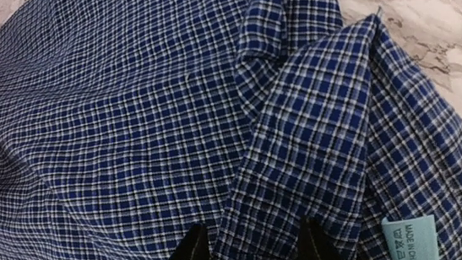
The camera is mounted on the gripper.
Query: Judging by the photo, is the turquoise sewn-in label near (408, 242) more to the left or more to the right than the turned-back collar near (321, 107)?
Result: right
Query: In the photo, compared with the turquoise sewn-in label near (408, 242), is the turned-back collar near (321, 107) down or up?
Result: up
